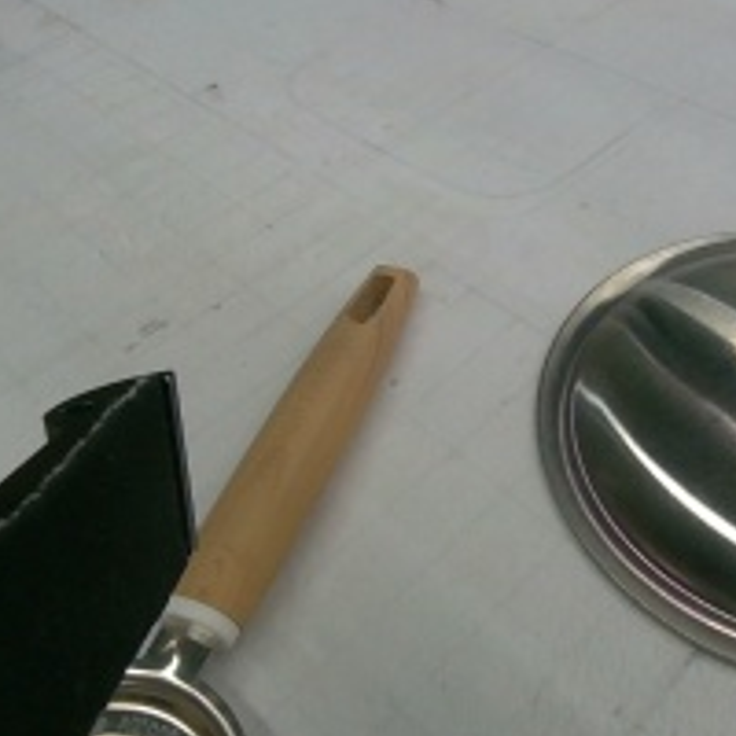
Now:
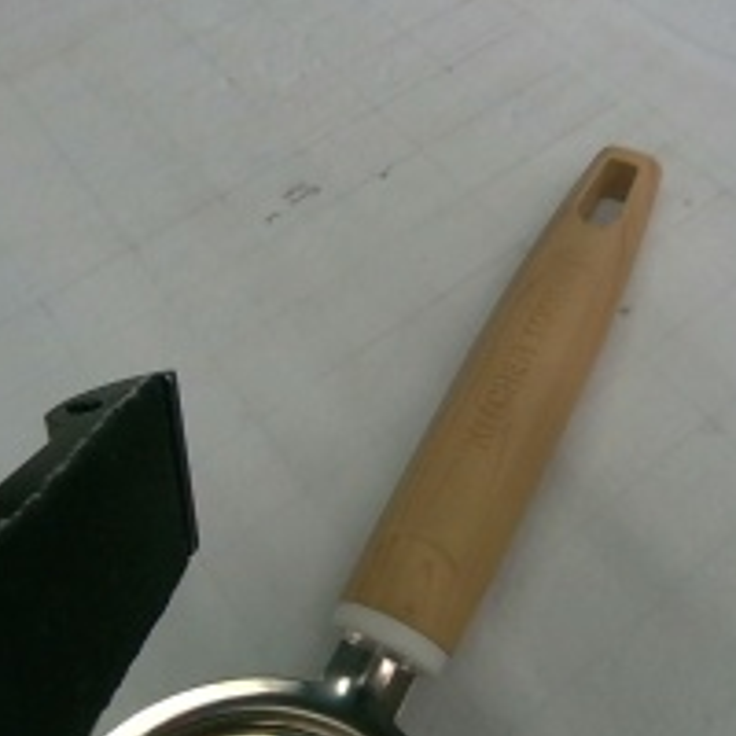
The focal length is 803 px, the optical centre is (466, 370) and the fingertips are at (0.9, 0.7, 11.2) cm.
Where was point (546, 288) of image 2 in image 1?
[318, 367]
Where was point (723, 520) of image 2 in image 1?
[461, 519]
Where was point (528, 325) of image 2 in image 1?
[303, 394]
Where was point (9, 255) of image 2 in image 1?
out of view
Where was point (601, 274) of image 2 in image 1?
[362, 353]
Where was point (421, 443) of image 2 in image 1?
[225, 485]
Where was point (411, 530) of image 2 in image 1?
[209, 539]
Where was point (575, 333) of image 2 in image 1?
[340, 396]
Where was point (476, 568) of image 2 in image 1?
[260, 563]
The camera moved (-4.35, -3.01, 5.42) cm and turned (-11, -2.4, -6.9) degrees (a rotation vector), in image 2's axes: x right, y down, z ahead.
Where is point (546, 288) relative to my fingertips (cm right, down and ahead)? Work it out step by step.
Match in image 1: (318, 367)
Lens distortion: small
With the camera's turn undone = (318, 367) rotated by (11, 2.4, 6.9) degrees = (361, 196)
Disparity in x = 361 - 546 = -185 px
Pixels from centre = 361 - 466 = -105 px
Depth = (focal length · move right - pixels from centre · move ahead) / disparity = (803 · (-4.35) - (-105) · 5.42) / (-185) = (-3493.05 - (-569.1)) / (-185) = -2923.95 / (-185) = 15.8 cm
Right of the camera = (x - centre x) · depth / focal length = (546 - 466) · 15.8 / 803 = 1.6 cm
Down from the camera = (y - centre y) · depth / focal length = (288 - 370) · 15.8 / 803 = -1.6 cm
Offset = (right, down, depth) - fingertips = (1.6, -1.6, 15.8) - (0.9, 0.7, 11.2) = (0.7, -2.3, 4.6) cm
Would closing now pinch that exact spot? no
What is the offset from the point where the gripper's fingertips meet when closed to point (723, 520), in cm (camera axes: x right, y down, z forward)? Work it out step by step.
Match in image 1: (461, 519)
Lens distortion: small
With the camera's turn undone = (461, 519) rotated by (11, 2.4, 6.9) degrees = (486, 364)
Disparity in x = 486 - 723 = -237 px
Pixels from centre = 486 - 466 = 20 px
Depth = (focal length · move right - pixels from centre · move ahead) / disparity = (803 · (-4.35) - 20 · 5.42) / (-237) = (-3493.05 - 108.4) / (-237) = -3601.45 / (-237) = 15.2 cm
Right of the camera = (x - centre x) · depth / focal length = (723 - 466) · 15.2 / 803 = 4.9 cm
Down from the camera = (y - centre y) · depth / focal length = (520 - 370) · 15.2 / 803 = 2.8 cm
Offset = (right, down, depth) - fingertips = (4.9, 2.8, 15.2) - (0.9, 0.7, 11.2) = (4.0, 2.1, 4.0) cm
Would closing now pinch that exact spot? no
